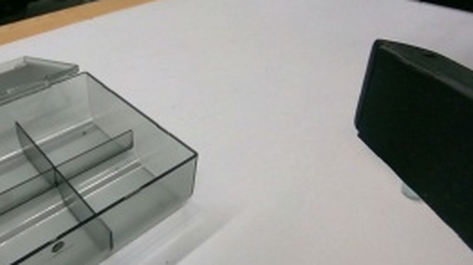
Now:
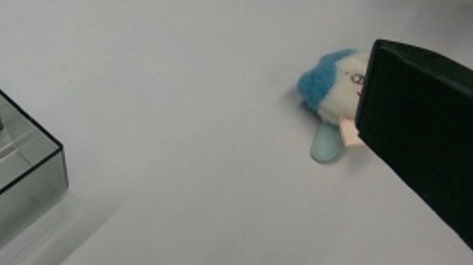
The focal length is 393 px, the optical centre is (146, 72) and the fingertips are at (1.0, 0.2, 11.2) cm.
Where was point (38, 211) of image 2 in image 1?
[164, 213]
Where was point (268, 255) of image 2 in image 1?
out of view
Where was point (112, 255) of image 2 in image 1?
[231, 252]
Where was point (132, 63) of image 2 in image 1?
[232, 108]
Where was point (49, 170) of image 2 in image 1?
[178, 176]
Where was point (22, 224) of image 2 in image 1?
[154, 220]
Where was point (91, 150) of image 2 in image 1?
[203, 171]
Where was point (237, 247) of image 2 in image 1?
[341, 258]
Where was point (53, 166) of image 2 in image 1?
[183, 173]
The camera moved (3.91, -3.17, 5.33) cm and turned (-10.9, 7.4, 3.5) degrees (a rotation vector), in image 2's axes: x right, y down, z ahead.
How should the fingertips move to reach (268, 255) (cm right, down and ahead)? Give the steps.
In image 1: out of view, so can't triangulate
Estimated depth ≈ 18.7 cm
Right of the camera = (x - centre x) * depth / focal length = (268 - 146) * 18.7 / 393 = 5.8 cm
Down from the camera = (y - centre y) * depth / focal length = (255 - 72) * 18.7 / 393 = 8.7 cm
From the fingertips = (right, down, depth) - fingertips = (5.8, 8.7, 18.7) - (1.0, 0.2, 11.2) = (4.8, 8.5, 7.5) cm
Would closing now pinch that exact spot? no
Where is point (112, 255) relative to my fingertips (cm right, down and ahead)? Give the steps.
In image 1: (231, 252)
Lens distortion: small
Without the rotation = (231, 252) rotated by (10.9, -7.4, -3.5) degrees = (183, 162)
Shift in y = 162 - 255 = -93 px
Pixels from centre = 162 - 72 = 90 px
Depth = (focal length * move down - pixels from centre * move ahead) / shift = (393 * (-3.17) - 90 * 5.33) / (-93) = (-1245.81 - 479.7) / (-93) = -1725.51 / (-93) = 18.6 cm
Right of the camera = (x - centre x) * depth / focal length = (112 - 146) * 18.6 / 393 = -1.6 cm
Down from the camera = (y - centre y) * depth / focal length = (255 - 72) * 18.6 / 393 = 8.7 cm
From the fingertips = (right, down, depth) - fingertips = (-1.6, 8.7, 18.6) - (1.0, 0.2, 11.2) = (-2.6, 8.5, 7.4) cm
Would closing now pinch that exact spot? no
